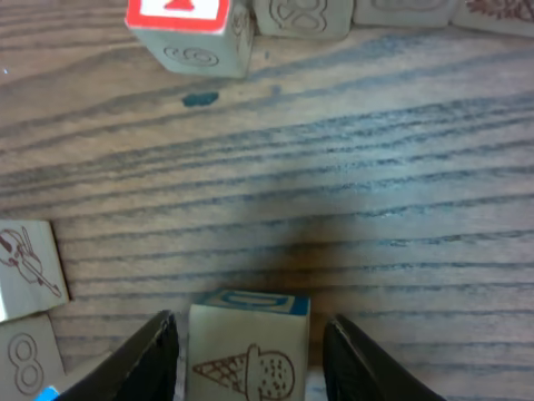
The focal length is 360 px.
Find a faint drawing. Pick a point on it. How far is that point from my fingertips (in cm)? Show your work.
Where the fingertips would meet: pixel (247, 331), depth ≈ 9.5 cm
Faint drawing: pixel (255, 372), depth ≈ 8.6 cm
Ahead = object depth - fingertip depth = 8.6 - 9.5 = -0.9 cm
Right of the fingertips ≈ 0.2 cm
Down from the fingertips ≈ 0.6 cm
Distance = √(ahead² + right² + down²) = √((-0.9)² + 0.2² + 0.6²) = 1.1 cm
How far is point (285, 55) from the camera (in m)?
0.124
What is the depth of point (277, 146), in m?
0.121
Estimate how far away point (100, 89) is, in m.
0.136
